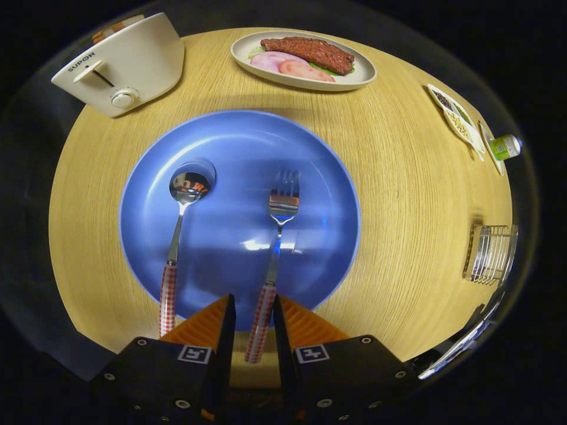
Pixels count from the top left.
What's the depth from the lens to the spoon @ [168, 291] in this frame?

4.6 inches

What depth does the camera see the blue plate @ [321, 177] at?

6.6 inches

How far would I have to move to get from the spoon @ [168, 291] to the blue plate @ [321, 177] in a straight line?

6.6 inches

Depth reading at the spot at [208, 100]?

7.1 inches

